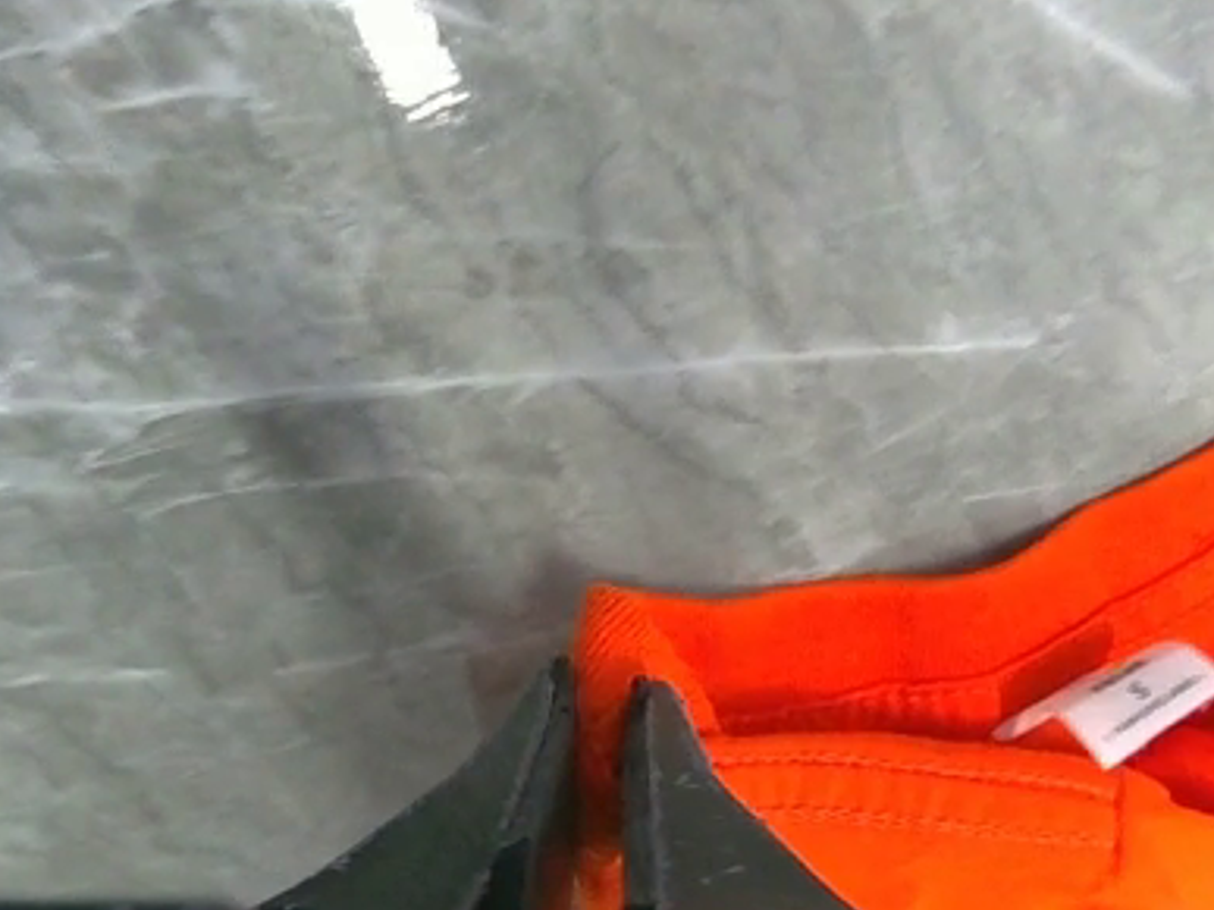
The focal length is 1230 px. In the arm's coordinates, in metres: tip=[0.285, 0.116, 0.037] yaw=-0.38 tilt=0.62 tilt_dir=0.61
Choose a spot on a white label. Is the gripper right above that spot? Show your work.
White label: pixel (1134, 704)
Where the gripper would land: (545, 615)
Error right in the image: about 0.093 m
Error up in the image: about -0.023 m
Image right, in the arm's axes = (cos(yaw), sin(yaw)) = (cos(-0.38), sin(-0.38)) = (0.929, -0.371)
Image up, in the arm's axes = (-sin(yaw), cos(yaw)) = (0.371, 0.929)
Move = error right * image right + error up * image up = 0.093 * (0.929, -0.371) + (-0.023) * (0.371, 0.929) = (0.078, -0.056) m
New position = tip + move = (0.285, 0.116) + (0.078, -0.056) = (0.363, 0.060) m
Length of the move = sqrt(0.078^2 + (-0.056)^2) = 0.096 m
Lined up (within 0.02 m)? 0.096 >= 0.02, so no
